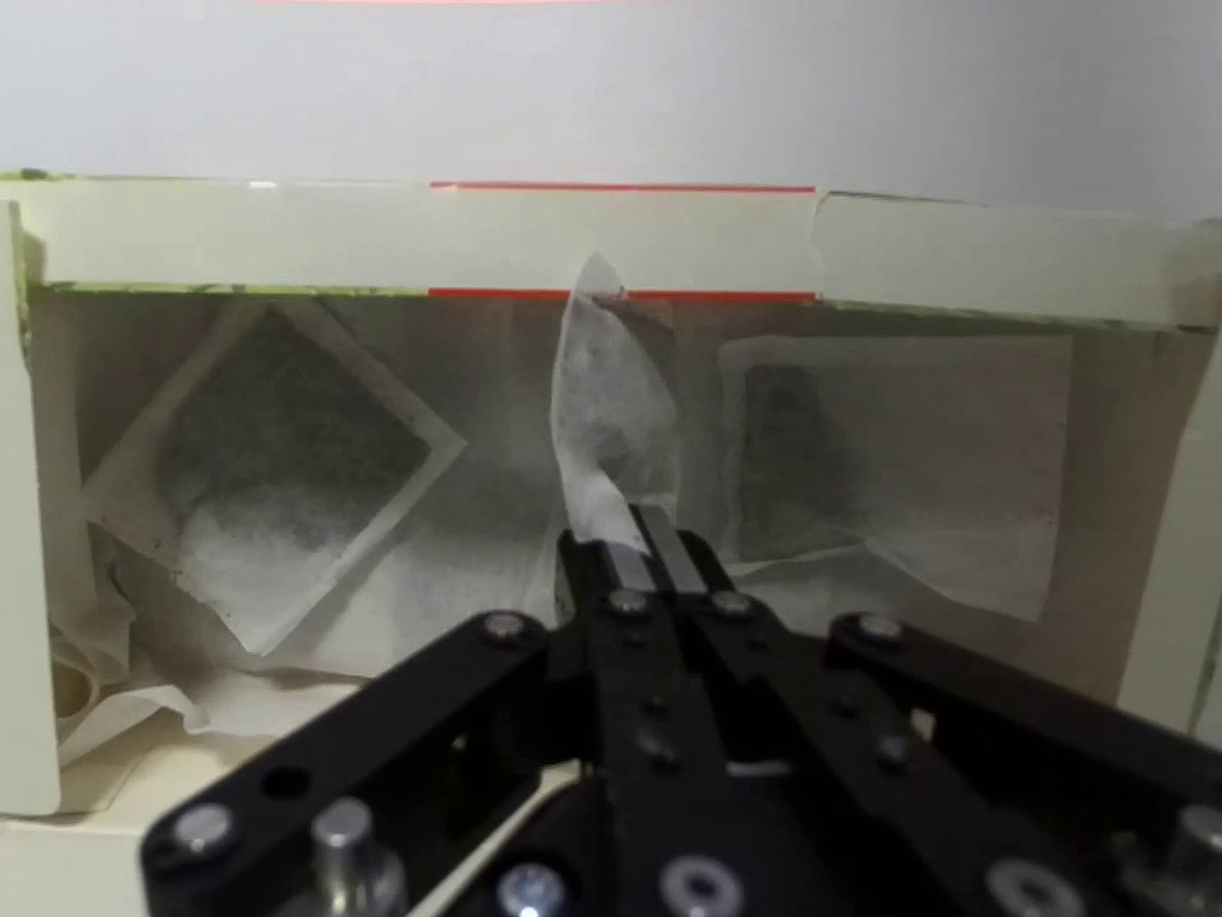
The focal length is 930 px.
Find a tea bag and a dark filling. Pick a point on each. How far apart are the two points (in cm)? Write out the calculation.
Tea bag: pixel (618, 408), depth ≈ 17.4 cm
Dark filling: pixel (297, 440), depth ≈ 22.2 cm
Gap in the image plane ≈ 6.9 cm
Depth gap = 22.2 − 17.4 = 4.8 cm
Distance = √(gap in the image plane² + depth gap²) = √(6.9² + 4.8²) = 8.4 cm
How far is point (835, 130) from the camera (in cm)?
28.5
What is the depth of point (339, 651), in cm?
24.1
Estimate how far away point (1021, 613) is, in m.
0.210
